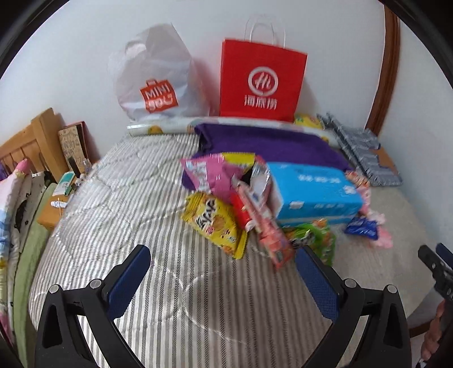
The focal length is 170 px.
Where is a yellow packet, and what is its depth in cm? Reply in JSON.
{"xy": [212, 221], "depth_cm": 18.9}
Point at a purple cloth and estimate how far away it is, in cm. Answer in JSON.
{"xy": [269, 141], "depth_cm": 42.2}
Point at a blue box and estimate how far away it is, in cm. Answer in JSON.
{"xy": [314, 192], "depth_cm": 20.4}
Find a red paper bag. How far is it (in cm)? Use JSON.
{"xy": [260, 82], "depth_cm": 39.6}
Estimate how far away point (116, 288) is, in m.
0.061
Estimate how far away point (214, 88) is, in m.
0.491
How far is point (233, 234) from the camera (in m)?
0.196
